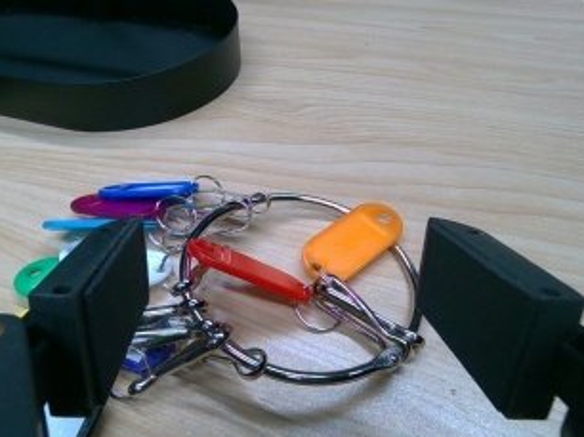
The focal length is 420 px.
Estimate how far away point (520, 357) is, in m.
0.07
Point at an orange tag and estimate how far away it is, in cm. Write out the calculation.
Location: (350, 243)
Endpoints: (338, 221), (368, 263)
Size in pixels = sqrt((368 - 338)**2 + (263 - 221)**2) = 52 px
True size ~ 2.1 cm
Depth = focal length * true size / size in pixels = 420 * 2.1 / 52 = 17.0 cm
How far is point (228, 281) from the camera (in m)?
0.16
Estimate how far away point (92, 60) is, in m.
0.30
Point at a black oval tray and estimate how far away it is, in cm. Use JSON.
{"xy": [94, 63], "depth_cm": 29.7}
